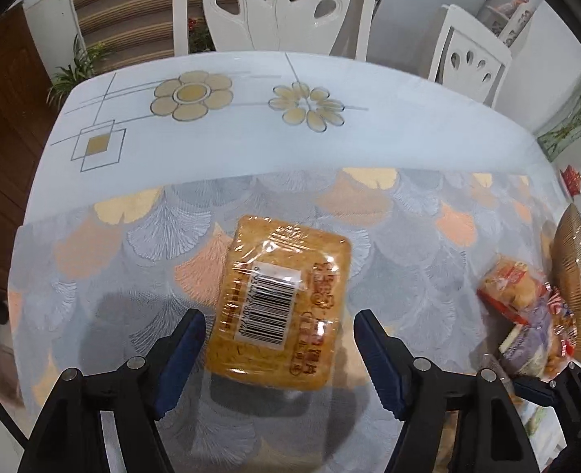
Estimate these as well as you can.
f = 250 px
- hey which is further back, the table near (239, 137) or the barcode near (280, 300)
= table
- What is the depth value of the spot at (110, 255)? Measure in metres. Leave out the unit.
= 0.127
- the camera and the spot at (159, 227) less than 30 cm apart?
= yes
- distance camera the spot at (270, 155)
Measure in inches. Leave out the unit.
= 7.5
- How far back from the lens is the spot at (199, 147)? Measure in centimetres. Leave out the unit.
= 18.1
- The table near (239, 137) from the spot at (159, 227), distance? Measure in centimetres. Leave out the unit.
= 10.0
